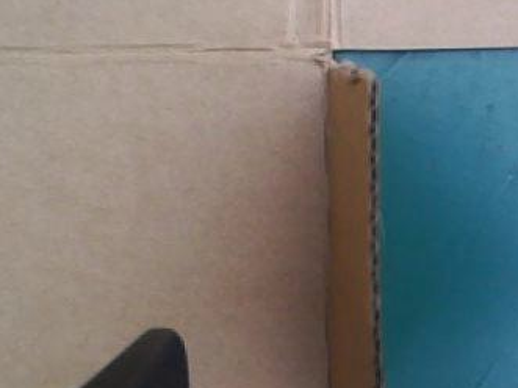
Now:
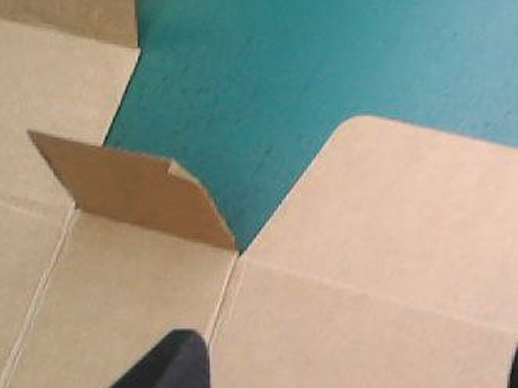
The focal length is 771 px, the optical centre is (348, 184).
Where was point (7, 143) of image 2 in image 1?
out of view
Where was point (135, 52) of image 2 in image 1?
out of view
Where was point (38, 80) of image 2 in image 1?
out of view
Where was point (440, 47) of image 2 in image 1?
out of view
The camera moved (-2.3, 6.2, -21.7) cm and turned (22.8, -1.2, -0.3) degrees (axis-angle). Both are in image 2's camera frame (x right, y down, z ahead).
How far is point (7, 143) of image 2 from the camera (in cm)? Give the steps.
Same point in image 1: out of view, so can't triangulate
Depth by eye ~ 44.2 cm
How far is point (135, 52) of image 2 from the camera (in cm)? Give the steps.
Same point in image 1: out of view, so can't triangulate
Depth by eye ~ 45.6 cm
